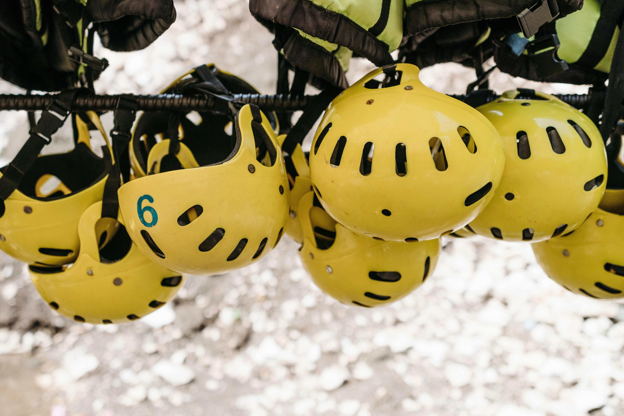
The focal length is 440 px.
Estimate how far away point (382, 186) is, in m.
0.542
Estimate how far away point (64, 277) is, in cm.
69.0
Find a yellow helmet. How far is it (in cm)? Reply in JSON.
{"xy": [404, 159], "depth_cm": 53.6}
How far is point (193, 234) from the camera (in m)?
0.574
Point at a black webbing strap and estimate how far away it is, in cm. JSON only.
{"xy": [118, 155], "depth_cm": 67.2}
